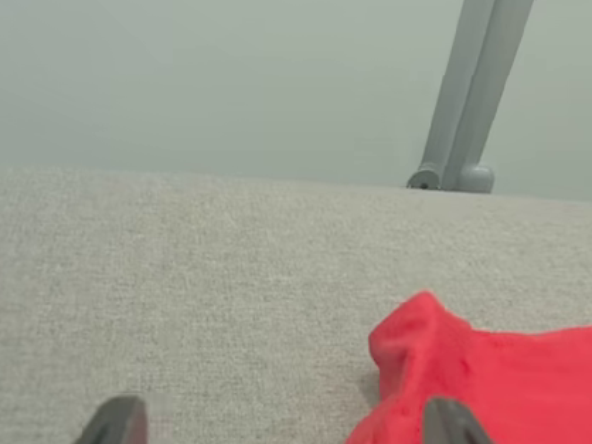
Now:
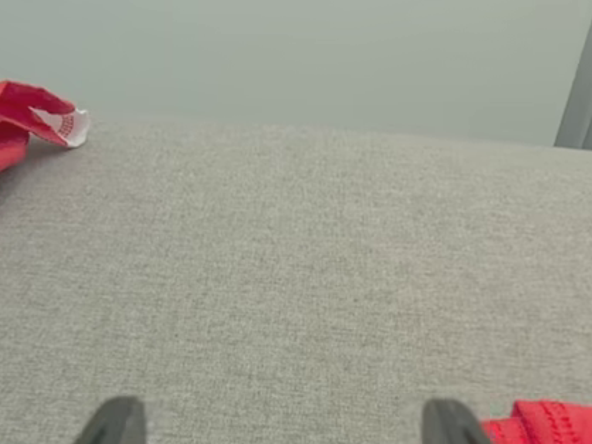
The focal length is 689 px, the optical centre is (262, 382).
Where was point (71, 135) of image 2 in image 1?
out of view
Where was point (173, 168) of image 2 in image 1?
[35, 258]
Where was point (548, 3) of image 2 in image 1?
[410, 19]
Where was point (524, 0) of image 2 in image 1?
[386, 16]
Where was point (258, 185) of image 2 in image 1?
[134, 278]
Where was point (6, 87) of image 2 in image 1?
out of view
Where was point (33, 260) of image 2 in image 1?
out of view
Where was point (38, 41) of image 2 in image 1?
out of view
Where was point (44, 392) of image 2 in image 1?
out of view
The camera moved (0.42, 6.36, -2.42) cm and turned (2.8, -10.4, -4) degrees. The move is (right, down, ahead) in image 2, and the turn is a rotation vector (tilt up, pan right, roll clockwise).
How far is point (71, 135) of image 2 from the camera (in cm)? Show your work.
Match in image 1: out of view, so can't triangulate
Estimated depth ≈ 36.5 cm
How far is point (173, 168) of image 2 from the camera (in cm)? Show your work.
Match in image 1: (35, 258)
Lens distortion: small
Corrected for the turn = (35, 258) rotated by (-2.8, 10.4, 4) degrees = (176, 286)
Disparity in y = 286 - 168 = 118 px
Pixels from centre = 286 - 382 = -96 px
Depth = (focal length · move down - pixels from centre · move ahead) / disparity = (689 · 6.36 - (-96) · (-2.42)) / 118 = (4382.04 - 232.32) / 118 = 4149.72 / 118 = 35.2 cm
